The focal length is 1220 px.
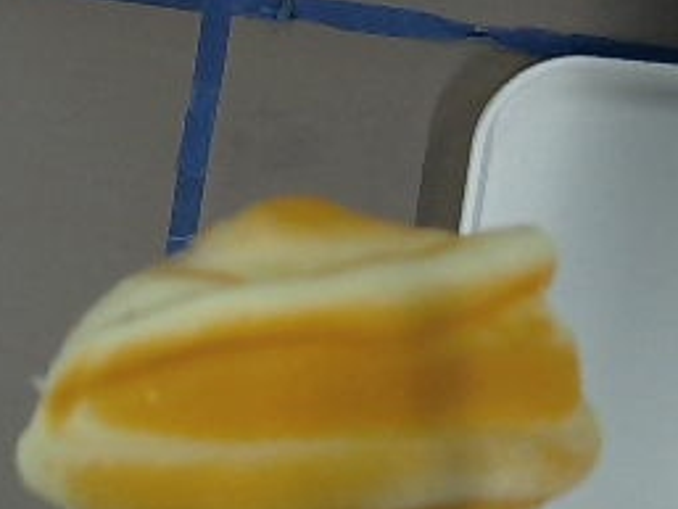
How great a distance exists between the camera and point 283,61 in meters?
0.421

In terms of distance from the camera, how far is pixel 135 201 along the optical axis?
1.389ft

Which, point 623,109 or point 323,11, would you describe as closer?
point 323,11

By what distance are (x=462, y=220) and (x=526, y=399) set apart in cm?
32.1

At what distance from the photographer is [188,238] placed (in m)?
0.430

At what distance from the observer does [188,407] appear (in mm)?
121

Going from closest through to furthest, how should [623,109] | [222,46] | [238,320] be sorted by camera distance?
[238,320]
[222,46]
[623,109]

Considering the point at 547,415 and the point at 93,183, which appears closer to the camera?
the point at 547,415

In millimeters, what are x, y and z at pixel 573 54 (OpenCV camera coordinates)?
(82, -71, 440)

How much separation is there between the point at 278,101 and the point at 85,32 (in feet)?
0.231

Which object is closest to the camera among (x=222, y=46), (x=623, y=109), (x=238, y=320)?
(x=238, y=320)

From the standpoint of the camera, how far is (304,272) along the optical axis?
0.126 metres

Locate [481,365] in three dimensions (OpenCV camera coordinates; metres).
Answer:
(0.014, 0.011, 0.124)

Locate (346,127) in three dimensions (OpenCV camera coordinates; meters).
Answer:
(0.003, -0.045, 0.431)

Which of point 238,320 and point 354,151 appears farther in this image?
point 354,151

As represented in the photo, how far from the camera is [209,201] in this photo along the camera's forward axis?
1.406 feet

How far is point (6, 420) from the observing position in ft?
1.428

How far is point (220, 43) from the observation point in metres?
0.415

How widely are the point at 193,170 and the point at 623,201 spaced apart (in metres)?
0.157

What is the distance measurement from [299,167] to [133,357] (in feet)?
1.018

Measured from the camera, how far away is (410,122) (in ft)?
1.426

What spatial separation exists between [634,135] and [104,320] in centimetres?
34.7

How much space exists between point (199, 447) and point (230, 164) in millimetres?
312
